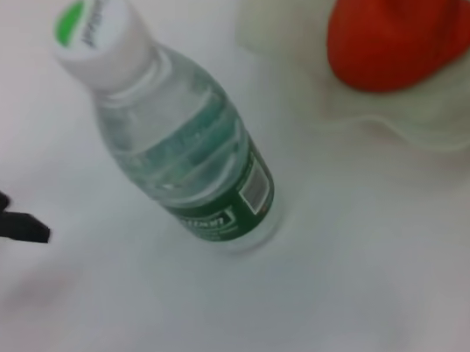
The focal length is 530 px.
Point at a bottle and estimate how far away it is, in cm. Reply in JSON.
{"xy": [183, 157], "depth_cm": 22.3}
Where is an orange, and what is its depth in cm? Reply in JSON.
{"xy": [397, 34], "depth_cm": 29.5}
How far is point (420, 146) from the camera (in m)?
0.318
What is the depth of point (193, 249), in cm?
33.1
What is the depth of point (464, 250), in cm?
28.7
